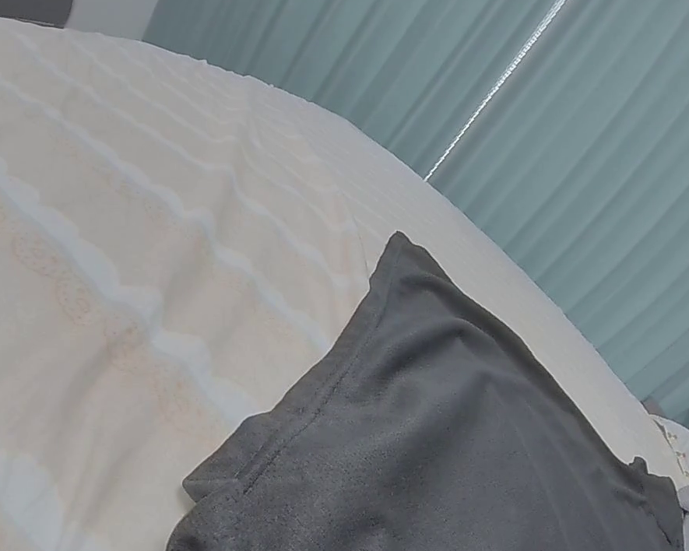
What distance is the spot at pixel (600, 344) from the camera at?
161.3 centimetres.

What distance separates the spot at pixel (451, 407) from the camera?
22.5 centimetres.

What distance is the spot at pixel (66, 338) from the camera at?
10.8 centimetres.

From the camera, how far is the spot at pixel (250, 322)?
17.7 centimetres.

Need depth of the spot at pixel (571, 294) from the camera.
161.1 centimetres.

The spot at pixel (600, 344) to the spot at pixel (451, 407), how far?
172.8 centimetres.

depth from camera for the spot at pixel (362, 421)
16.6 centimetres.

